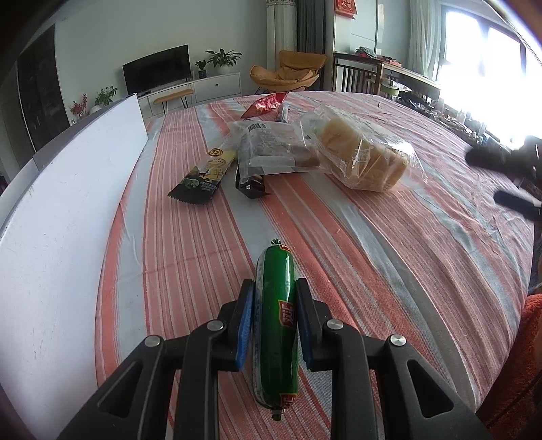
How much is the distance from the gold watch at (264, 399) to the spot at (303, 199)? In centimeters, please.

Not in the image.

What's the camera depth reading for the striped cloth at (373, 237)? In centimeters, please.

16.3 centimetres.

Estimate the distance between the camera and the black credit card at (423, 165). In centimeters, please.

Not visible.

